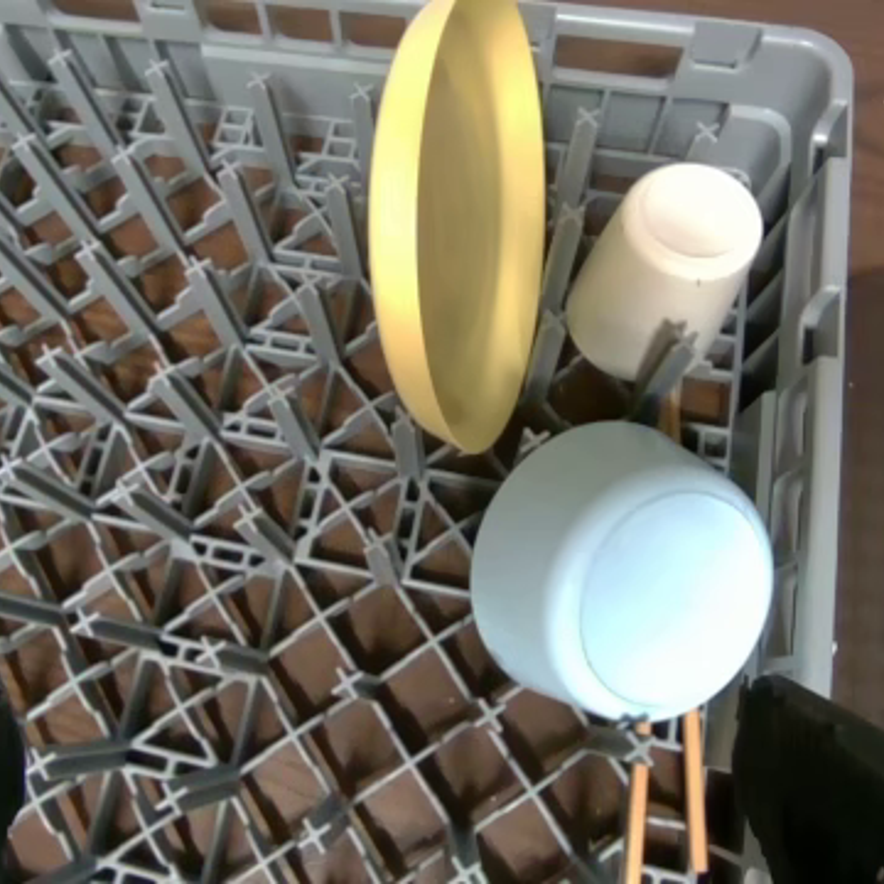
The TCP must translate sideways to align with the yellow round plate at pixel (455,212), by 4 cm to the right.
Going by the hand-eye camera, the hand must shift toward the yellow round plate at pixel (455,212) up.
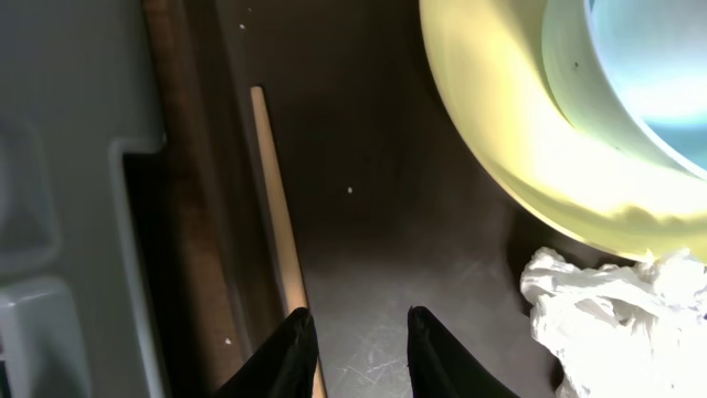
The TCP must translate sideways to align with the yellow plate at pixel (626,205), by 10 cm to the right.
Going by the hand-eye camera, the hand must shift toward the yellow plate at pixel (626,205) up.
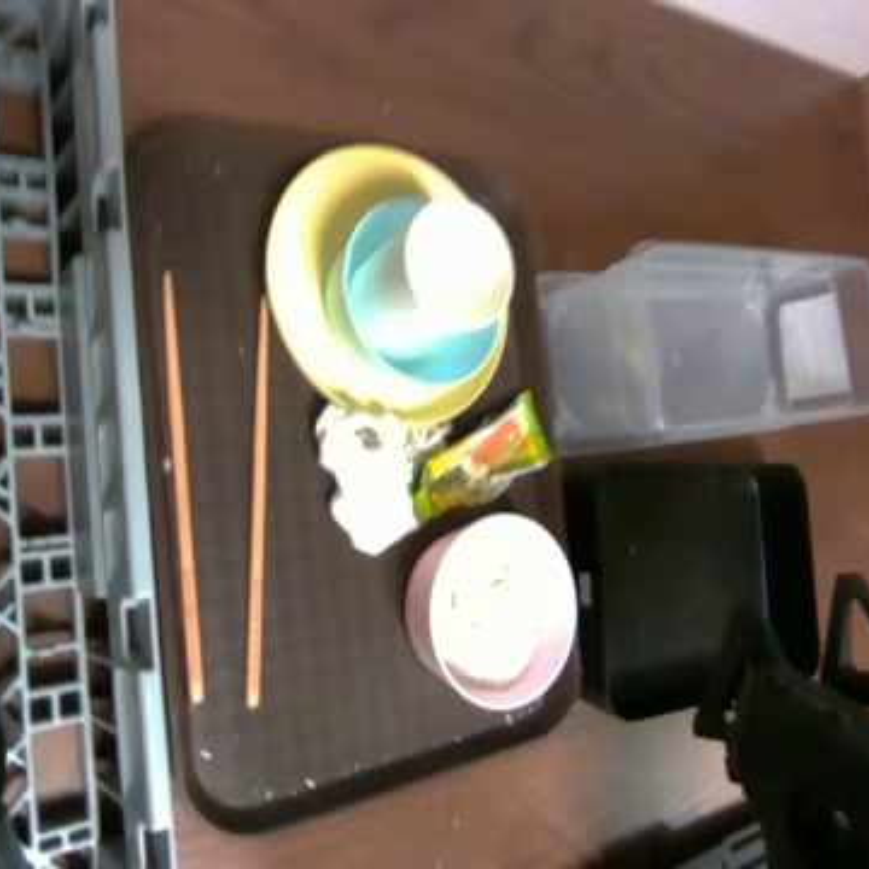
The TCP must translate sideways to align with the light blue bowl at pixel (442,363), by 5 cm to the right.
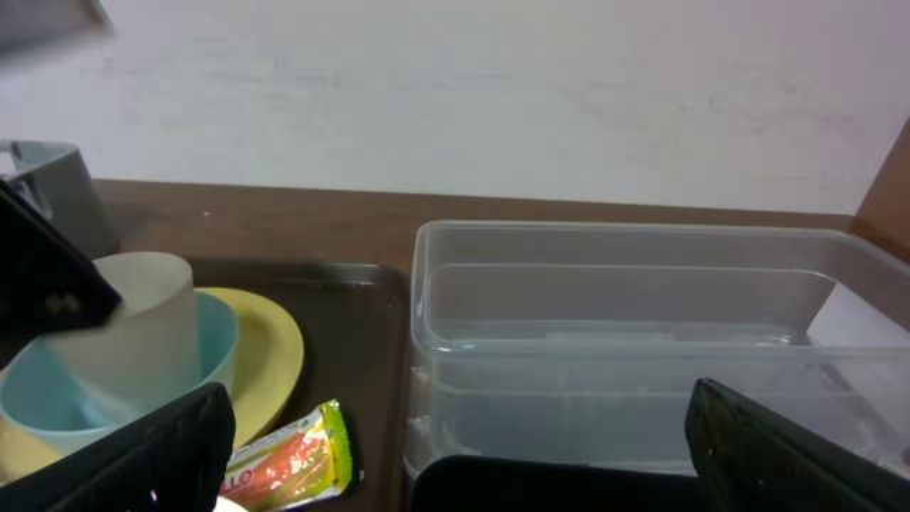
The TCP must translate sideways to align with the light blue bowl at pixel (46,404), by 22 cm to the left.
